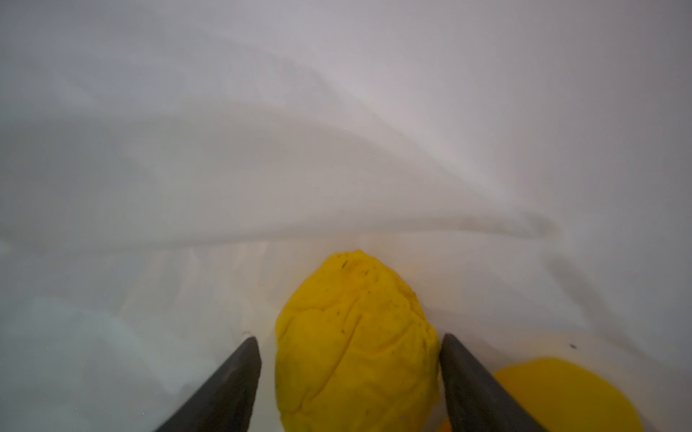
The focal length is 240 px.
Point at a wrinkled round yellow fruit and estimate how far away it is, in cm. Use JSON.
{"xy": [356, 338], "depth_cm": 9.2}
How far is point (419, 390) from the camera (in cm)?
8.8
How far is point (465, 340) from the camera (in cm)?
13.1
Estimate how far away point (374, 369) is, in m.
0.087
